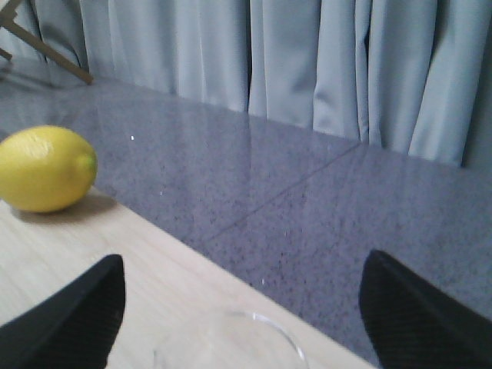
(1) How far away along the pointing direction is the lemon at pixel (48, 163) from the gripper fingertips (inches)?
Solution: 6
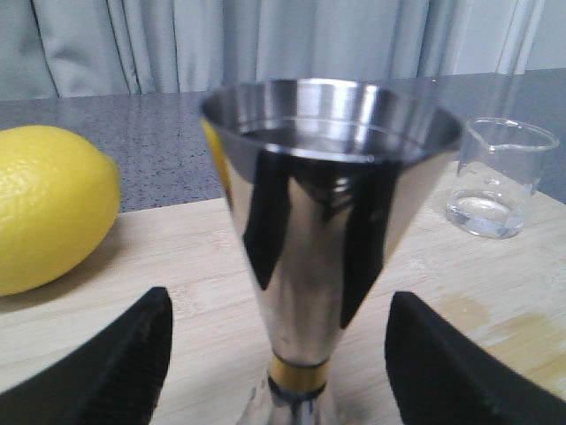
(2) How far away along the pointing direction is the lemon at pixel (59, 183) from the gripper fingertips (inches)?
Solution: 3
